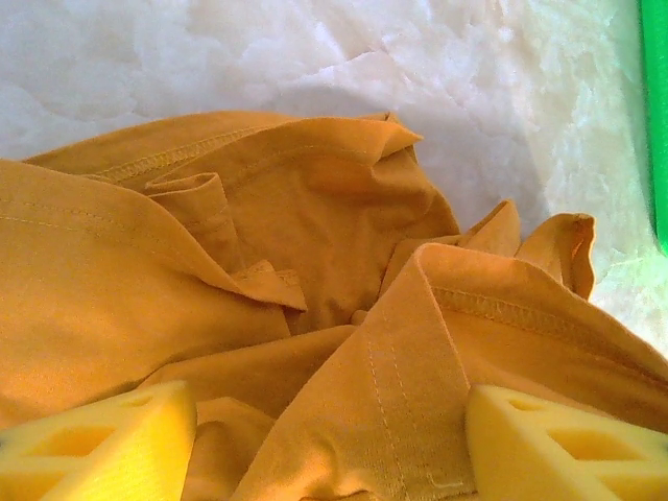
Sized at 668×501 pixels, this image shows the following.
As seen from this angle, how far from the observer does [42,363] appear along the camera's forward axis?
0.151m

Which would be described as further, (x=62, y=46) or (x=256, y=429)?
(x=62, y=46)

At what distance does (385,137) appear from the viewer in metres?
0.195

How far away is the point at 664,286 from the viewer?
0.403m

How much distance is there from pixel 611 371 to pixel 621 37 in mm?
414

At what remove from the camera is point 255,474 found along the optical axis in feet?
0.338

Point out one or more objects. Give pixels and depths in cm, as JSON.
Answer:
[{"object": "shirt", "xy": [407, 344], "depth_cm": 10.5}]

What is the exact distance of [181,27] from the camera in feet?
0.643

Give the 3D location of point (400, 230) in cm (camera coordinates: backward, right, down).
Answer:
(-24.2, 4.3, -1.4)

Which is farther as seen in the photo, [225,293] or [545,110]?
[545,110]

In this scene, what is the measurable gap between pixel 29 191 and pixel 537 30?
36.5 centimetres

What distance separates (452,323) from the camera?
0.130m

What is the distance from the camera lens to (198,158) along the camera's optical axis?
0.190m

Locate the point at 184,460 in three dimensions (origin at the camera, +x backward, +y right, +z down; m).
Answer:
(-0.089, -0.031, 0.045)

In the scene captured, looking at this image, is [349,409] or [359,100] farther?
[359,100]

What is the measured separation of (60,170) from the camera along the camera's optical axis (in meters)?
0.166

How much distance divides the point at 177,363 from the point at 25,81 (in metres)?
0.131

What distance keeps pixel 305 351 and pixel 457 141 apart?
0.183 metres
